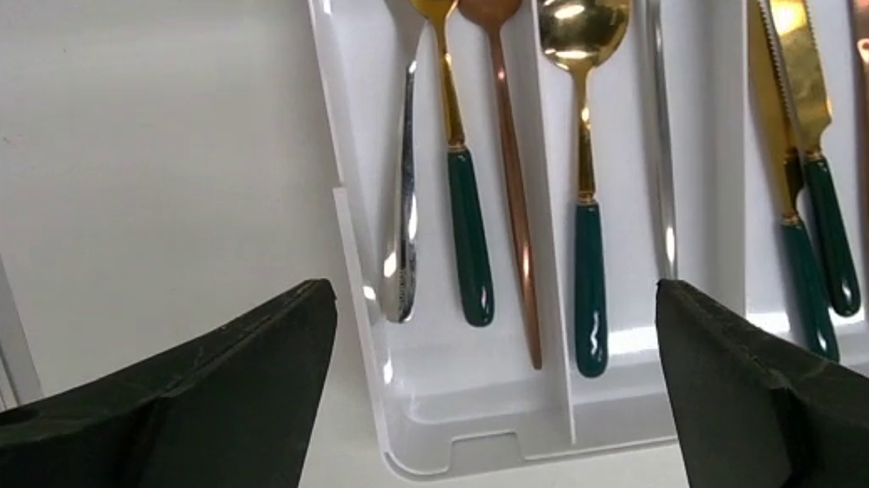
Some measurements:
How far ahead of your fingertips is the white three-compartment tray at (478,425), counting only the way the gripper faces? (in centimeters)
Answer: Looks like 4.0 cm.
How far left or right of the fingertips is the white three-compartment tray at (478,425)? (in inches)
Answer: 0.5 in to the left, roughly.
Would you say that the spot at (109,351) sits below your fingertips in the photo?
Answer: Yes.
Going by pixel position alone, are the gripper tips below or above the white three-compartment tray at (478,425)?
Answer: In the shot, the gripper tips are above the white three-compartment tray at (478,425).
